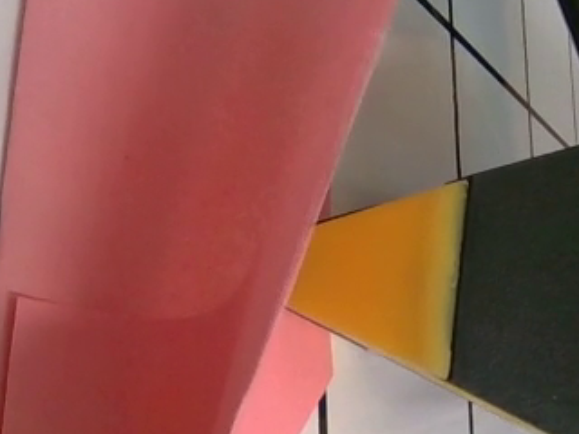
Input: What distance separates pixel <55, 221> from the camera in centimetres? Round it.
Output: 10
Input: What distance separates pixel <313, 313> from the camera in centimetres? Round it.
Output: 15
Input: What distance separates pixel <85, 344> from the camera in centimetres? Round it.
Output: 11
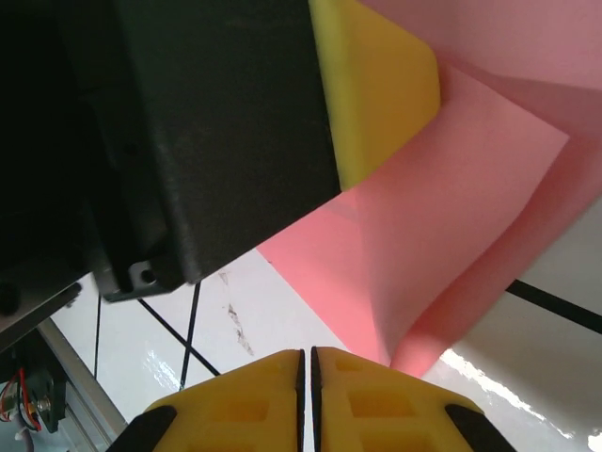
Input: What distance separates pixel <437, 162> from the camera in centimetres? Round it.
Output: 10
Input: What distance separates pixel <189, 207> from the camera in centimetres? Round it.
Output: 6
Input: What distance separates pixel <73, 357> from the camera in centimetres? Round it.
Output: 30
